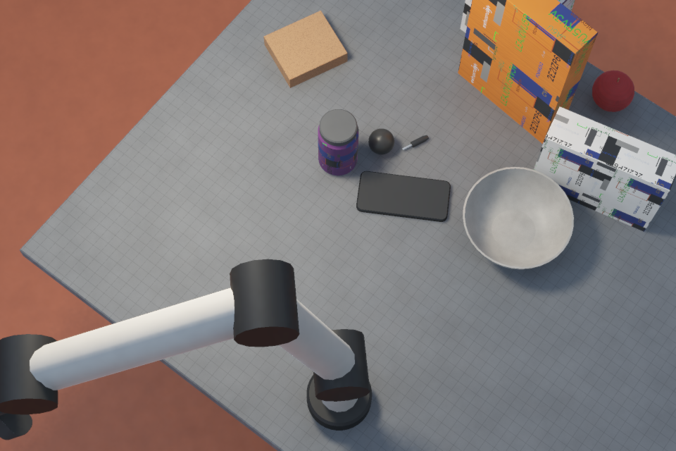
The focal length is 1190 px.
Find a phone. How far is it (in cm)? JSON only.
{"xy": [403, 196], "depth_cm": 192.4}
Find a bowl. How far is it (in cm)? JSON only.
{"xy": [517, 218], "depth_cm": 191.5}
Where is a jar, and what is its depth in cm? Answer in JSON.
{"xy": [338, 142], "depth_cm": 183.8}
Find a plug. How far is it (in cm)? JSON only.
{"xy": [417, 141], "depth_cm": 196.0}
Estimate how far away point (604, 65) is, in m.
2.974
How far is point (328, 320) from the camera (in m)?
1.851
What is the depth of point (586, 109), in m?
1.997
